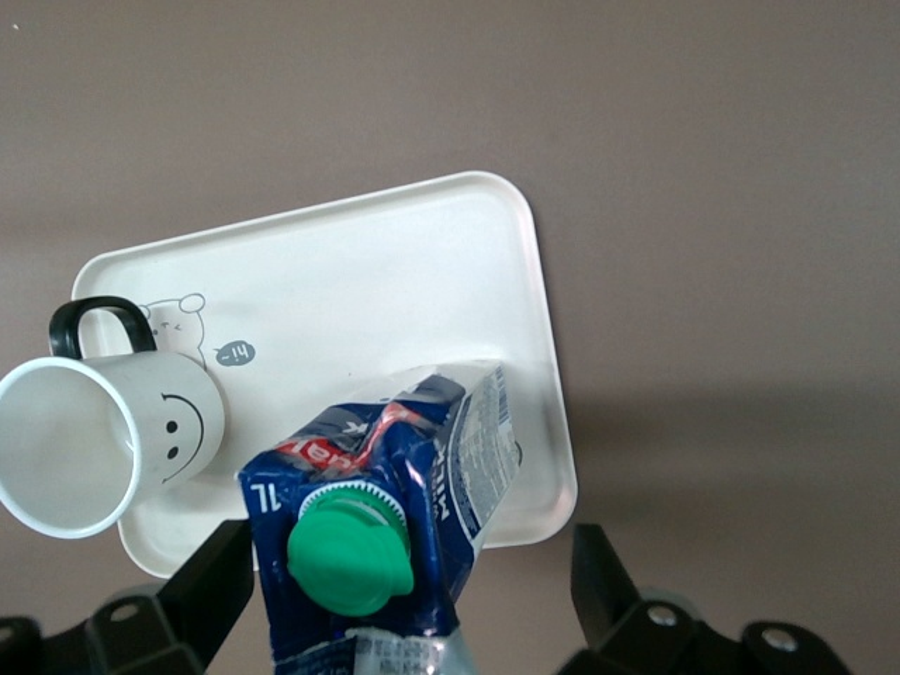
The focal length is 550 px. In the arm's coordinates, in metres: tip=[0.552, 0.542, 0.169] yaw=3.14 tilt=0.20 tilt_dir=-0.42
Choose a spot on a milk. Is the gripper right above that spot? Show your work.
Milk: at (422, 464)
Spot straight below the gripper: (417, 537)
Gap right in the image ~ 0.005 m
Gap up in the image ~ 0.027 m
Image right, in the arm's axes = (cos(yaw), sin(yaw)) = (cos(3.14), sin(3.14)) = (-1.000, 0.002)
Image up, in the arm's axes = (-sin(yaw), cos(yaw)) = (-0.002, -1.000)
Move = gap right * image right + gap up * image up = 0.005 * (-1.000, 0.002) + 0.027 * (-0.002, -1.000) = (-0.005, -0.027) m
Goal = tip + move = (0.552, 0.542) + (-0.005, -0.027) = (0.547, 0.515) m
Length of the move = sqrt((-0.005)**2 + (-0.027)**2) = 0.027 m
Lined up (within 0.02 m)? 0.027 >= 0.02, so no
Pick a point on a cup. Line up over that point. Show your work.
Cup: at (106, 443)
Spot straight below the gripper: (417, 537)
Gap right in the image ~ -0.245 m
Gap up in the image ~ -0.011 m (as if seen from straight overhead; perspective puts the point's pixel above the landing spot)
Image right, in the arm's axes = (cos(yaw), sin(yaw)) = (cos(3.14), sin(3.14)) = (-1.000, 0.002)
Image up, in the arm's axes = (-sin(yaw), cos(yaw)) = (-0.002, -1.000)
Move = gap right * image right + gap up * image up = -0.245 * (-1.000, 0.002) + (-0.011) * (-0.002, -1.000) = (0.245, 0.011) m
Goal = tip + move = (0.552, 0.542) + (0.245, 0.011) = (0.797, 0.553) m
Length of the move = sqrt(0.245**2 + 0.011**2) = 0.245 m
Already lined up (within 0.02 m)? 0.245 >= 0.02, so no
